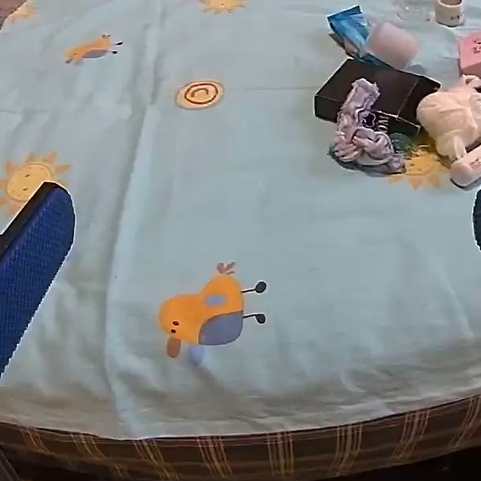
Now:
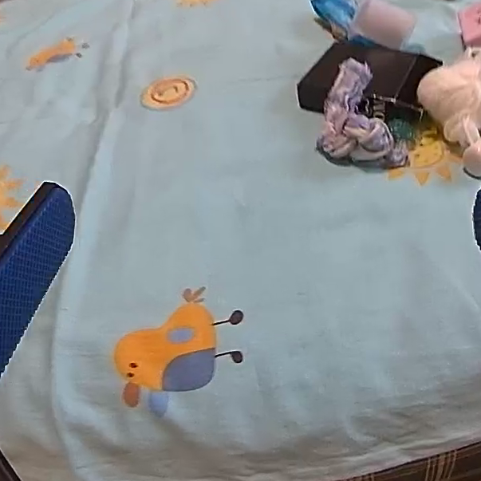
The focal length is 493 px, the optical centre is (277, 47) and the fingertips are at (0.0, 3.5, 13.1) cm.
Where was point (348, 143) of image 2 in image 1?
[356, 151]
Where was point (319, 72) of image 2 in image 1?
[333, 86]
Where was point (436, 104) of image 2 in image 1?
[432, 123]
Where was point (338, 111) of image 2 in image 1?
[349, 122]
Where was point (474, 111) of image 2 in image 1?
[463, 131]
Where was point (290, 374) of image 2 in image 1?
[301, 334]
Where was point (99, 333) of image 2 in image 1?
[146, 297]
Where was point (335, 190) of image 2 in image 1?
[342, 189]
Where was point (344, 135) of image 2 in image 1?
[353, 143]
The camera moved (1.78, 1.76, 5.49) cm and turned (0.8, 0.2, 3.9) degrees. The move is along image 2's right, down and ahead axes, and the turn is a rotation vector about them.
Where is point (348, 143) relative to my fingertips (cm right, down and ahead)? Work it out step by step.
Match in image 1: (356, 151)
Lens distortion: small
Without the rotation = (356, 151) rotated by (-0.8, -0.2, -3.9) degrees = (362, 153)
Parallax in x = 362 - 348 = 14 px
Pixels from centre = 362 - 277 = 85 px
Depth = (focal length · move right - pixels from centre · move ahead) / parallax = (493 · 1.78 - 85 · 5.49) / 14 = (877.54 - 466.65) / 14 = 410.89 / 14 = 29.3 cm
Right of the camera = (x - centre x) · depth / focal length = (348 - 277) · 29.3 / 493 = 4.2 cm
Down from the camera = (y - centre y) · depth / focal length = (143 - 47) · 29.3 / 493 = 5.7 cm
From the fingertips = (right, down, depth) - fingertips = (4.2, 5.7, 29.3) - (0.0, 3.5, 13.1) = (4.2, 2.2, 16.2) cm
Between the fingers? no
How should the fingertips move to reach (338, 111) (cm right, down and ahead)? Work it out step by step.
Match in image 1: (349, 122)
Lens distortion: small
Without the rotation = (349, 122) rotated by (-0.8, -0.2, -3.9) degrees = (353, 124)
Parallax in x = 353 - 338 = 15 px
Pixels from centre = 353 - 277 = 76 px
Depth = (focal length · move right - pixels from centre · move ahead) / parallax = (493 · 1.78 - 76 · 5.49) / 15 = (877.54 - 417.24) / 15 = 460.3 / 15 = 30.7 cm
Right of the camera = (x - centre x) · depth / focal length = (338 - 277) · 30.7 / 493 = 3.8 cm
Down from the camera = (y - centre y) · depth / focal length = (111 - 47) · 30.7 / 493 = 4.0 cm
From the fingertips = (right, down, depth) - fingertips = (3.8, 4.0, 30.7) - (0.0, 3.5, 13.1) = (3.8, 0.5, 17.6) cm
Between the fingers? no
